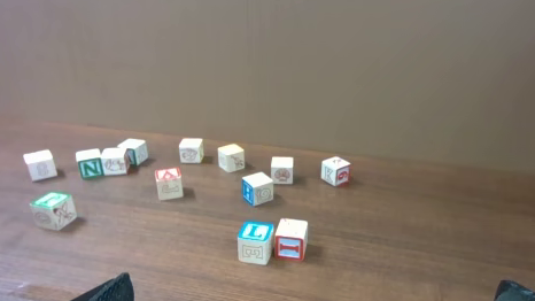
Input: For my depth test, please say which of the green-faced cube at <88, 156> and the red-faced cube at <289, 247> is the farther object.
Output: green-faced cube
